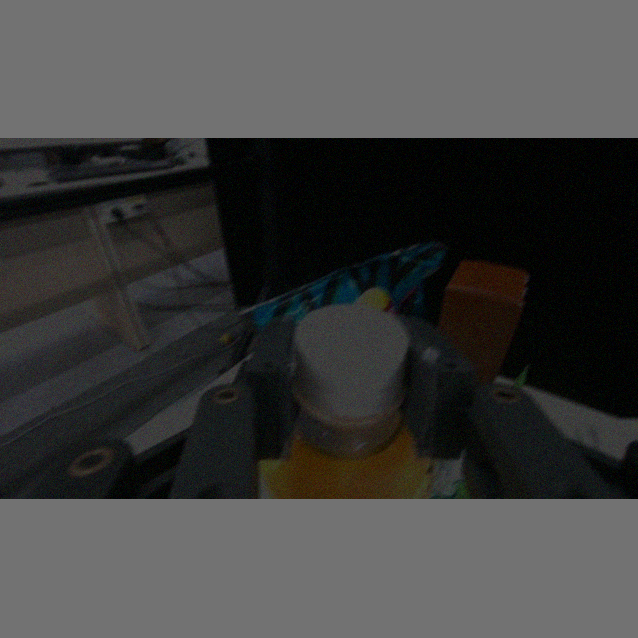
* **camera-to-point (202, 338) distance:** 1.6 m
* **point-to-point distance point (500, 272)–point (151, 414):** 1.3 m
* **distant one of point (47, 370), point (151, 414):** point (47, 370)
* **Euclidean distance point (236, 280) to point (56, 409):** 0.9 m
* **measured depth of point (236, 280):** 1.4 m
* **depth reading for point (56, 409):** 1.2 m
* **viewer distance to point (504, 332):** 0.2 m
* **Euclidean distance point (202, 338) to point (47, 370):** 0.7 m
